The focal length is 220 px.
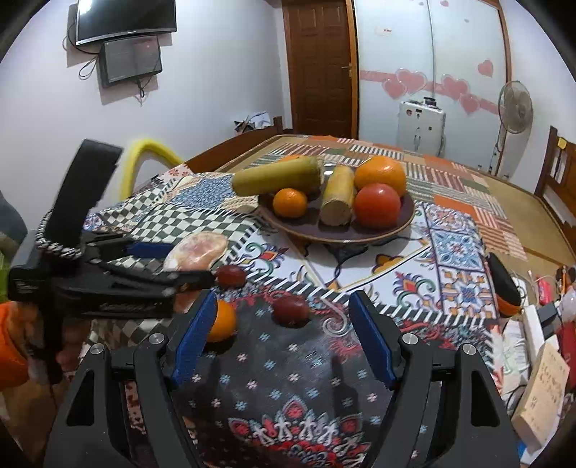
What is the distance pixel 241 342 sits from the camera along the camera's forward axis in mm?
148

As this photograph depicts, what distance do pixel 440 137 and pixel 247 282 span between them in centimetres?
175.4

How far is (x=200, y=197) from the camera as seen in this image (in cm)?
34.9

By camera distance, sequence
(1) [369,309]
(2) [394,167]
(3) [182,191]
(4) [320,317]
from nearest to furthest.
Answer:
(1) [369,309], (4) [320,317], (2) [394,167], (3) [182,191]

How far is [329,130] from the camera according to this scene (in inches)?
98.33

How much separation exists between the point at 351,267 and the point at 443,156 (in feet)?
6.928

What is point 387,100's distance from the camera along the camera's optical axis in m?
1.541

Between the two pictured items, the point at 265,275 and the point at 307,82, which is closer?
the point at 265,275

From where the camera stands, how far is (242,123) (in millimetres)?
1795

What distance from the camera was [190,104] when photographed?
4.335ft

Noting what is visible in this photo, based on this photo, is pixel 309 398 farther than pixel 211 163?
No

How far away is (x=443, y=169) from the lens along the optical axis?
85.3 cm

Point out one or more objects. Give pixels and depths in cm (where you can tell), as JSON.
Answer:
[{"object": "striped mat", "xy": [449, 173], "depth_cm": 82.4}, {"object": "dark plate", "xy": [345, 236]}, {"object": "red tomato", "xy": [376, 205], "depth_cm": 20.1}, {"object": "pink peeled pomelo wedge", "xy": [198, 250], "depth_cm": 20.9}, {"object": "small orange", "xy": [221, 320]}]

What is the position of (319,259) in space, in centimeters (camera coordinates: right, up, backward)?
(3.6, -1.9, -21.0)

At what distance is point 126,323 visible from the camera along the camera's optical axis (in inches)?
6.11

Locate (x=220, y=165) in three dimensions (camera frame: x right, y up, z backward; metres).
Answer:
(-0.278, 0.336, -0.959)

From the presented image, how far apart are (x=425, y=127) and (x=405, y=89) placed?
50.8cm

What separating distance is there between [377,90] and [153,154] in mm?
1882
